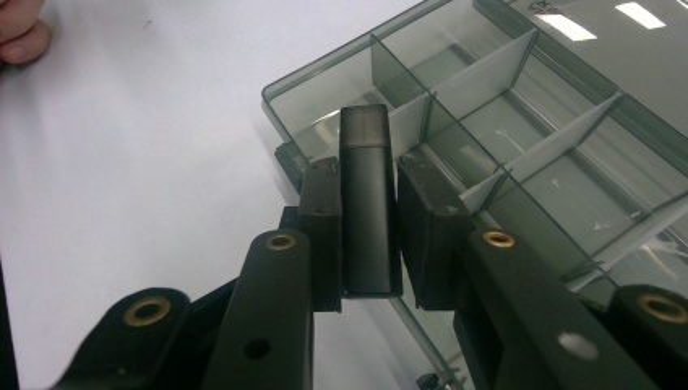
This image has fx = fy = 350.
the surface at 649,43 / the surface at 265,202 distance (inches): 9.4
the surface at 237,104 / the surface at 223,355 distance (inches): 7.8
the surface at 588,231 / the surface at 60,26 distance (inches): 15.1
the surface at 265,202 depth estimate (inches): 7.6
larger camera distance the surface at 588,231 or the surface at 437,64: surface at 437,64
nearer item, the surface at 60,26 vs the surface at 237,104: surface at 237,104
